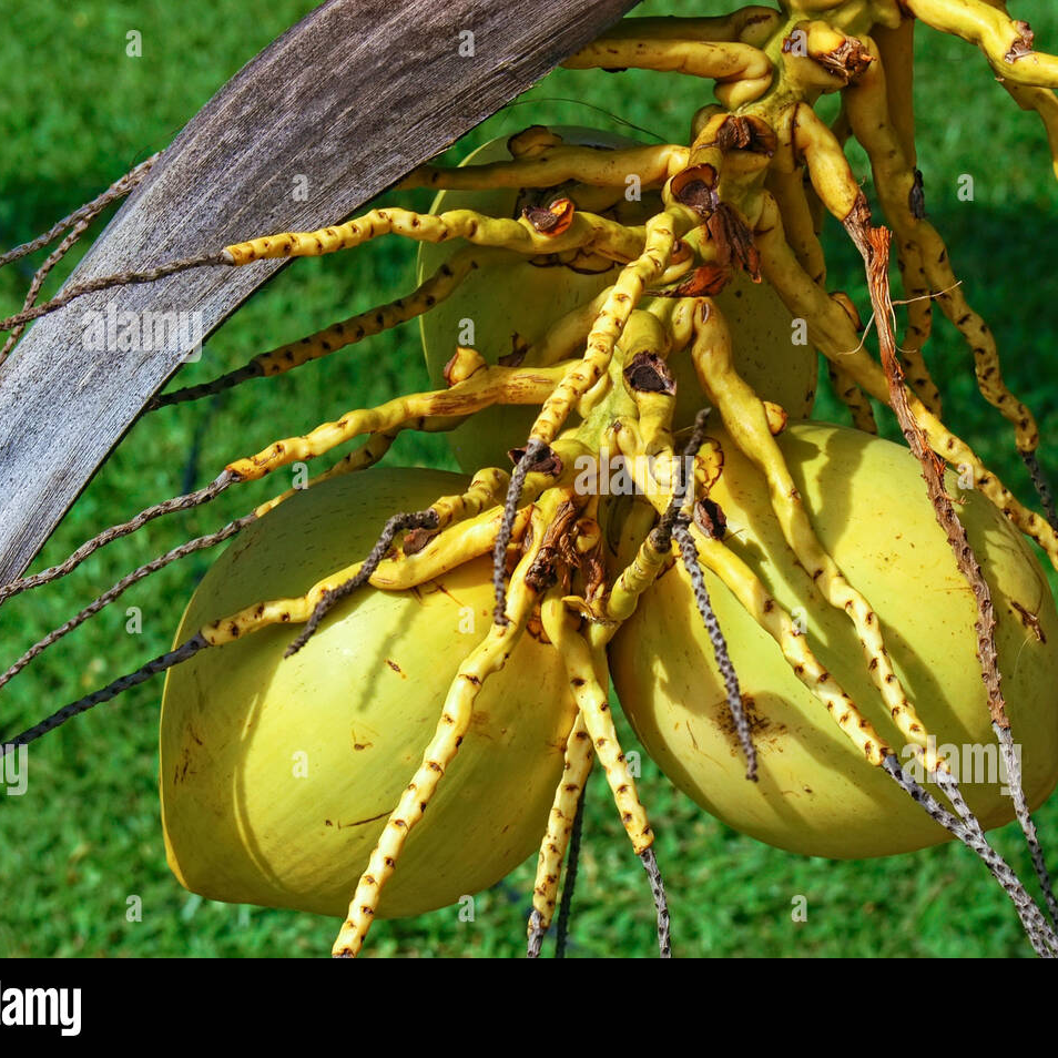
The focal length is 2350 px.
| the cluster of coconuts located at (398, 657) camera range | 1003 millimetres. |
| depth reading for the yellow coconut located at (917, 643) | 1004 millimetres. |
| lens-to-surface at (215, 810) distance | 1028 millimetres. |
